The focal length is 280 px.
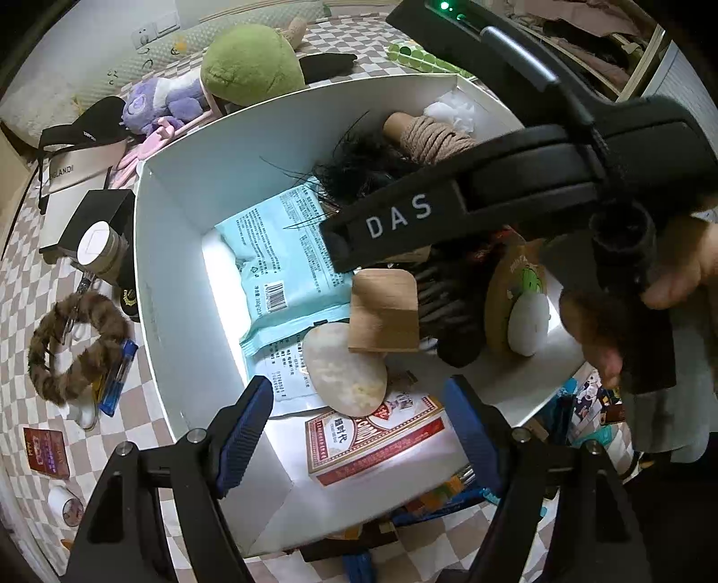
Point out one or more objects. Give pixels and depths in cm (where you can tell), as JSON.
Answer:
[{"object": "red-and-white card box", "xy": [372, 441], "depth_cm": 14.8}, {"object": "bench", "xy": [27, 287]}, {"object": "pale oval stone", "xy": [345, 372], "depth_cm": 16.6}, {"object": "tan wooden block", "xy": [384, 314], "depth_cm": 17.2}]

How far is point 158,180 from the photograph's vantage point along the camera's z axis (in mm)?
167

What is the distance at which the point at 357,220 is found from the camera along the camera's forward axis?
85 mm

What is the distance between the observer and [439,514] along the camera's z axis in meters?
0.17

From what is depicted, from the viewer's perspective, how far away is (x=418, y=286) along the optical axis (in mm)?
193

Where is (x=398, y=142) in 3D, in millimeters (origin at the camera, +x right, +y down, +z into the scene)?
(40, -157, 228)

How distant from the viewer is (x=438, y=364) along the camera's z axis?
21.7cm

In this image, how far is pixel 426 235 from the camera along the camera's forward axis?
70 mm

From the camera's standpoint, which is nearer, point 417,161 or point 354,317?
point 354,317

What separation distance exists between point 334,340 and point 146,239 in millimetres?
142

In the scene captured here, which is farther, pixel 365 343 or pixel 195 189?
pixel 195 189

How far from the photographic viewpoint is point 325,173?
0.842ft

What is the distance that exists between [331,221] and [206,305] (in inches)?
6.66

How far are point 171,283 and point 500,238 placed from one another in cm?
24.9

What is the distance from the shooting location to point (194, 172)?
185 millimetres

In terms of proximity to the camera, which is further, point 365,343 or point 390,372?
point 390,372

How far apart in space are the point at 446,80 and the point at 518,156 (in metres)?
0.26

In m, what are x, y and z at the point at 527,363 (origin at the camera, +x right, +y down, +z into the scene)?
(0.138, 0.045, 0.187)
